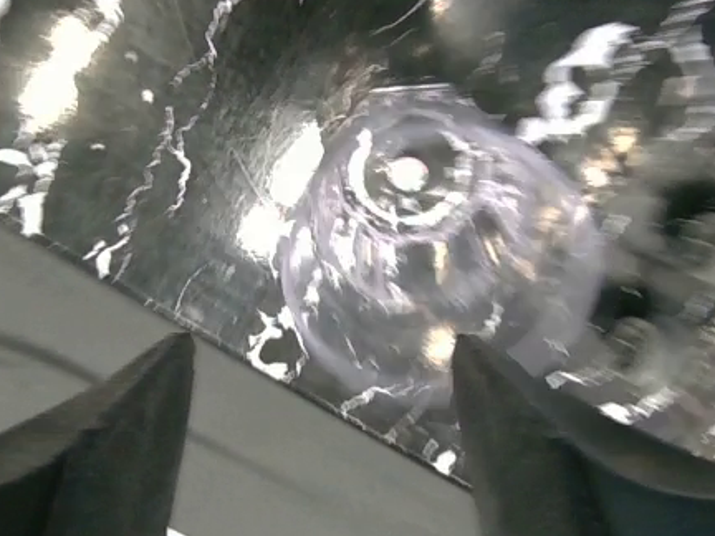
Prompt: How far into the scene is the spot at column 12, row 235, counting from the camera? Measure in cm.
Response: 26.7 centimetres.

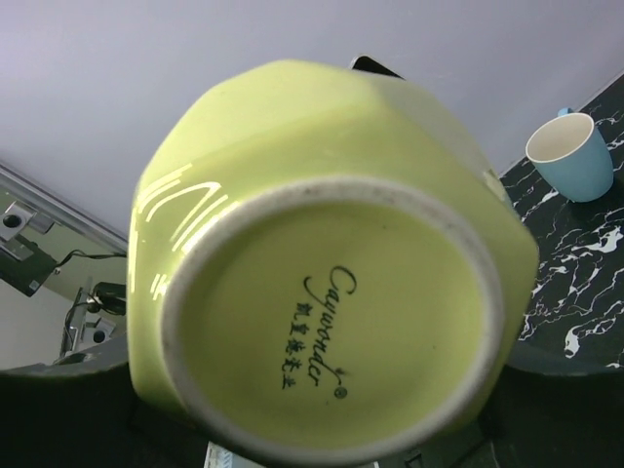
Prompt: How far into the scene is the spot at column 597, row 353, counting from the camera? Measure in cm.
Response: 41.2 centimetres.

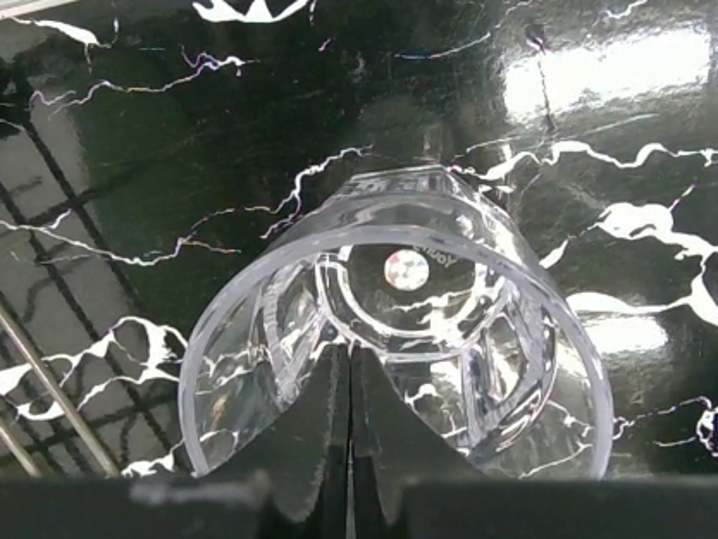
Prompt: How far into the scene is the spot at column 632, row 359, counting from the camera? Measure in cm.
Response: 21.4 centimetres.

